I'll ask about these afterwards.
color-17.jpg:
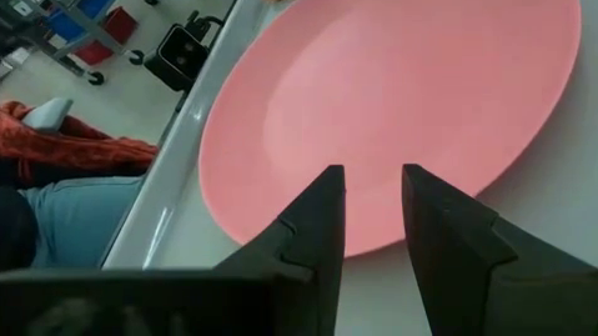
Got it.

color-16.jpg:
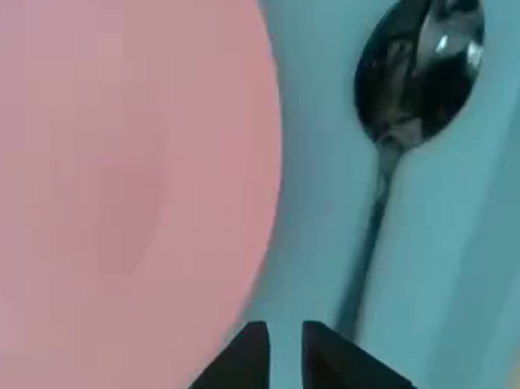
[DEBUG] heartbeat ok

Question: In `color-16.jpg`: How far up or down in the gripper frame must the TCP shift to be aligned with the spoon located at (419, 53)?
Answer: 62 millimeters up in the wrist view.

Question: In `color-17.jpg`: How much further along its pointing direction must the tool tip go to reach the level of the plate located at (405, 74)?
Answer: Estimated 140 millimeters.

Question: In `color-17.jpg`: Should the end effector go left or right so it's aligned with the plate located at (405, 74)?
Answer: Right, that's it.

